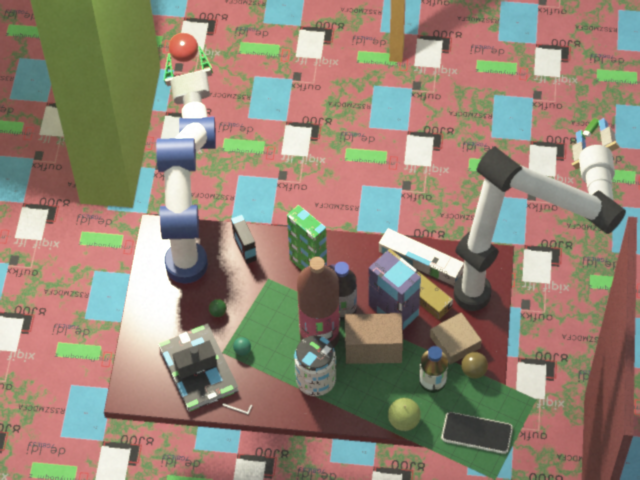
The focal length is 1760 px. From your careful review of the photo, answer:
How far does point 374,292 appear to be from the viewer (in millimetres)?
3844

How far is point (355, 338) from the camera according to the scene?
12.377ft

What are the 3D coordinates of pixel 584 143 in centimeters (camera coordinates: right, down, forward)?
(57.3, -20.9, 380.3)

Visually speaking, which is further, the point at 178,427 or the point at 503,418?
the point at 178,427

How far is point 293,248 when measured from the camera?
12.870 ft

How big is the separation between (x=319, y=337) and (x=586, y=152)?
27.14 inches

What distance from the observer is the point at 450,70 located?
5.171 meters

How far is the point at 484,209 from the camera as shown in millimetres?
3625

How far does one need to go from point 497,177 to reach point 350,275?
0.442 metres

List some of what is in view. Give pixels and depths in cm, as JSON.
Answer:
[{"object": "box", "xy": [195, 365], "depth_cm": 378.3}, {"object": "phone", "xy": [477, 432], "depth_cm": 374.0}]

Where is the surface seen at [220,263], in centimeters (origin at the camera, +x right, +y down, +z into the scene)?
(-22.6, 5.3, 398.4)

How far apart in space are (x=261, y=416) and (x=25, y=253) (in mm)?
1330

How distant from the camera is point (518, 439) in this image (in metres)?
4.540

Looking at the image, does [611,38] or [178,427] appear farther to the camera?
[611,38]

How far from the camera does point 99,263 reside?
4.842 m

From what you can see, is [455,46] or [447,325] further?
[455,46]

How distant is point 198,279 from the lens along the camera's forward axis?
12.985ft

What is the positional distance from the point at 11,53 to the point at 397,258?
1.903 meters
